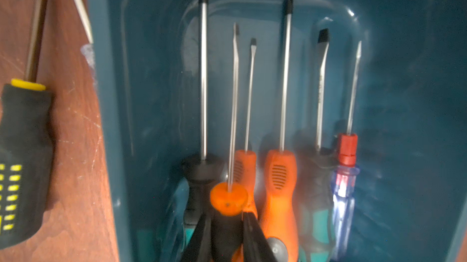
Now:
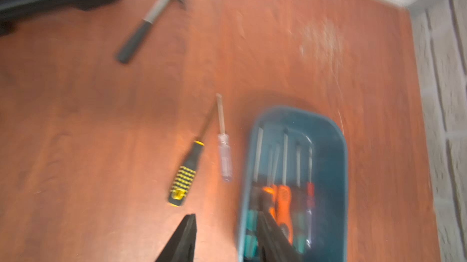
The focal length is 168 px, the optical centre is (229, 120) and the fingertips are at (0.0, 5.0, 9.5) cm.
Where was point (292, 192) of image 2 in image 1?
[300, 164]
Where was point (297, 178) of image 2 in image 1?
[314, 130]
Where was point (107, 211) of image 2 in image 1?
out of view
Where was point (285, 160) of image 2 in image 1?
[283, 90]
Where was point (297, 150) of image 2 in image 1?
[319, 57]
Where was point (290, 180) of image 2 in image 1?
[299, 134]
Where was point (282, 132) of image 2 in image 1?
[280, 10]
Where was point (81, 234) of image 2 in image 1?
out of view
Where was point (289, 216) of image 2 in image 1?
[292, 219]
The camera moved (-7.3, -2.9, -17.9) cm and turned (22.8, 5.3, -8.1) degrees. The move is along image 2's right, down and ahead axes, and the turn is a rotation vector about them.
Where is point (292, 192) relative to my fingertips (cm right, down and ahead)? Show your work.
Match in image 1: (300, 164)
Lens distortion: small
Corrected for the turn = (300, 164) rotated by (-22.8, -5.3, 8.1) degrees = (283, 257)
Shift in y = 257 − 192 = 65 px
Pixels from centre = 257 − 120 = 137 px
Depth = (focal length × move down − pixels from centre × move ahead) / shift = (168 × (-2.9) − 137 × (-17.9)) / 65 = (-487.2 − (-2452.3)) / 65 = 1965.1 / 65 = 30.2 cm
Right of the camera ≈ 11.3 cm
Down from the camera ≈ 12.1 cm
From the fingertips = (right, down, depth) − fingertips = (11.3, 12.1, 30.2) − (0.0, 5.0, 9.5) = (11.3, 7.1, 20.7) cm
Would closing now pinch that exact spot? no
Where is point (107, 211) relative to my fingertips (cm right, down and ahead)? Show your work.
Match in image 1: out of view, so can't triangulate
Depth by eye ≈ 24.5 cm
Right of the camera ≈ -17.9 cm
Down from the camera ≈ 12.5 cm
From the fingertips = (right, down, depth) − fingertips = (-17.9, 12.5, 24.5) − (0.0, 5.0, 9.5) = (-17.9, 7.5, 15.0) cm
Would closing now pinch that exact spot? no
